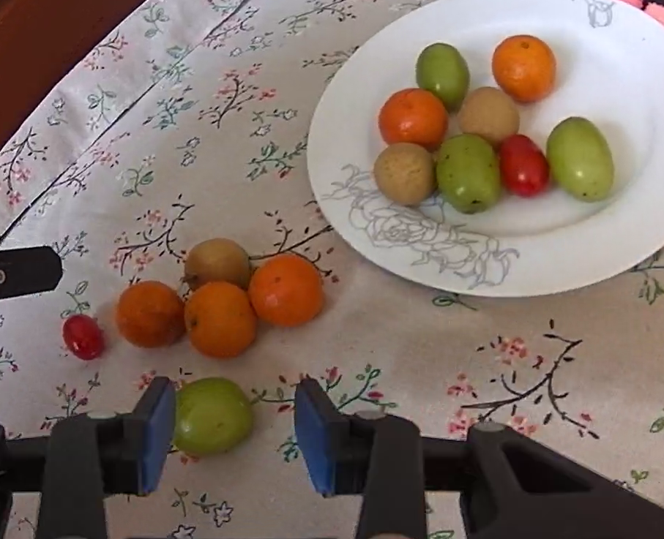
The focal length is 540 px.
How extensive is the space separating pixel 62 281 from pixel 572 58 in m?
0.319

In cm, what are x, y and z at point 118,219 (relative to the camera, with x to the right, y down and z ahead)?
(-12.8, -3.1, 31.1)

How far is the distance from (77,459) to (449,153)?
189 millimetres

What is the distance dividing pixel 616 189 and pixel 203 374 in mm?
199

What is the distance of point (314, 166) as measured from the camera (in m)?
0.271

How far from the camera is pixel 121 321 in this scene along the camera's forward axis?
9.34 inches

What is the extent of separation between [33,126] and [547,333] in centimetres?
37.3

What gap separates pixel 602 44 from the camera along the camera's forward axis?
0.820 feet

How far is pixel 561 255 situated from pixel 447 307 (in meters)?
0.050

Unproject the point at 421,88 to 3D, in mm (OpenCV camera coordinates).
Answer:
(45, -85, 249)

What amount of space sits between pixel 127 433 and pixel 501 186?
191 mm

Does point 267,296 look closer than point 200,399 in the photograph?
No

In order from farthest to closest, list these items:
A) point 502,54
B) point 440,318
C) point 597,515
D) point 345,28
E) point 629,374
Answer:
point 345,28 > point 502,54 > point 440,318 > point 629,374 > point 597,515

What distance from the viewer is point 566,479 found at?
0.074 m

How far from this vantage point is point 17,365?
274 millimetres

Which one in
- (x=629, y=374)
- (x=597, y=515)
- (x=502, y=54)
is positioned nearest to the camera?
(x=597, y=515)

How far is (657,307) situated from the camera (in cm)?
18.9

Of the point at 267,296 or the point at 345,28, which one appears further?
the point at 345,28

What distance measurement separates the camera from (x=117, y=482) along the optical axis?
8.5 cm

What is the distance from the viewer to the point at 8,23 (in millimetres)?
339

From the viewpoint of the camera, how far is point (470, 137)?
22.4cm

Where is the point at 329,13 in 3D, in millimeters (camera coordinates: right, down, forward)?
(4, -190, 375)

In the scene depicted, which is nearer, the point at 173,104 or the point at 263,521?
the point at 263,521
